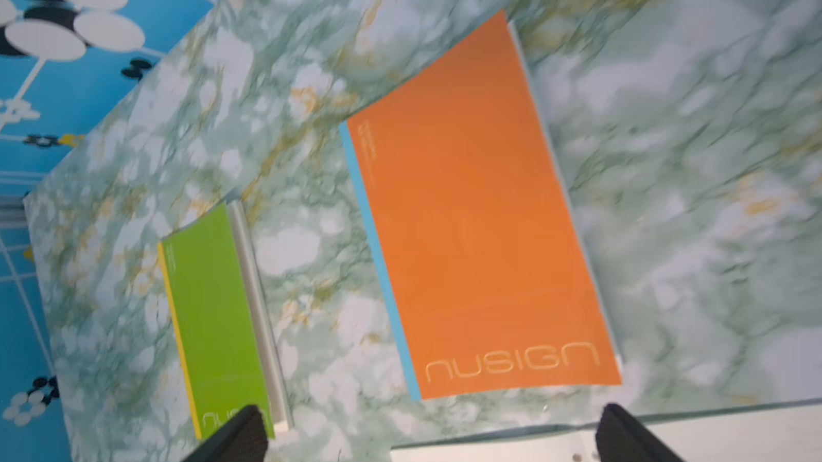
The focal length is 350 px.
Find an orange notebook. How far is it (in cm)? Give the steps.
Pixel: (490, 291)
Edge pixels: (374, 255), (566, 196)
Apparent size = √((566 − 374)² + (255 − 196)²) = 201 px
Physical size ≈ 14.1 cm
Depth = focal length × physical size / apparent size = 350 × 14.1 / 201 = 24.6 cm
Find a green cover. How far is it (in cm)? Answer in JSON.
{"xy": [198, 254], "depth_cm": 35.0}
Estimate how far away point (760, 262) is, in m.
0.178
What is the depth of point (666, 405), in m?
0.197
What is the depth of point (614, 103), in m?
0.203
